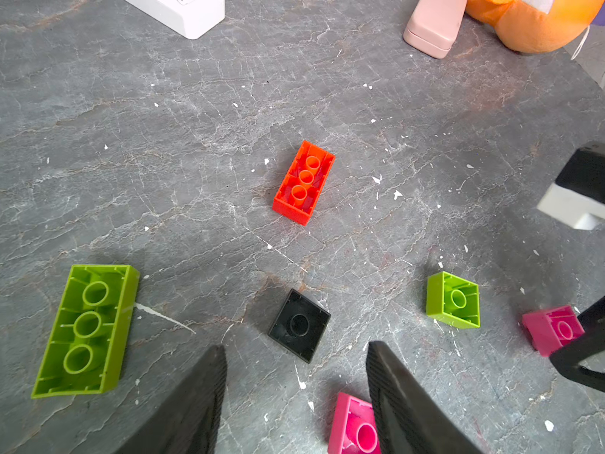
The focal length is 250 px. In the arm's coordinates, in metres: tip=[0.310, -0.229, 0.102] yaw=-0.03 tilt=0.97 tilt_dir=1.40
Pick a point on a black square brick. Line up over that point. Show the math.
Black square brick: at (299, 325)
Spot straight below the gripper: (270, 360)
Error right in the image ≈ 0.015 m
Error up in the image ≈ 0.018 m
Image right, in the arm's axes = (cos(yaw), sin(yaw)) = (cos(-0.03), sin(-0.03)) = (1.000, -0.030)
Image up, in the arm's axes = (-sin(yaw), cos(yaw)) = (0.030, 1.000)
Move = error right × image right + error up × image up = 0.015 × (1.000, -0.030) + 0.018 × (0.030, 1.000) = (0.016, 0.018) m
Goal = tip + move = (0.310, -0.229) + (0.016, 0.018) = (0.326, -0.211) m
Length of the move = √(0.016² + 0.018²) = 0.024 m
Lined up before moving (within 0.02 m)? 0.024 ≥ 0.02, so no
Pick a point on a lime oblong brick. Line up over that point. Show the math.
Lime oblong brick: at (86, 329)
Spot straight below the gripper: (270, 360)
Error right in the image ≈ -0.110 m
Error up in the image ≈ 0.015 m
Image right, in the arm's axes = (cos(yaw), sin(yaw)) = (cos(-0.03), sin(-0.03)) = (1.000, -0.030)
Image up, in the arm's axes = (-sin(yaw), cos(yaw)) = (0.030, 1.000)
Move = error right × image right + error up × image up = -0.110 × (1.000, -0.030) + 0.015 × (0.030, 1.000) = (-0.110, 0.018) m
Goal = tip + move = (0.310, -0.229) + (-0.110, 0.018) = (0.200, -0.211) m
Length of the move = √((-0.110)² + 0.018²) = 0.111 m
Lined up before moving (within 0.02 m)? 0.111 ≥ 0.02, so no
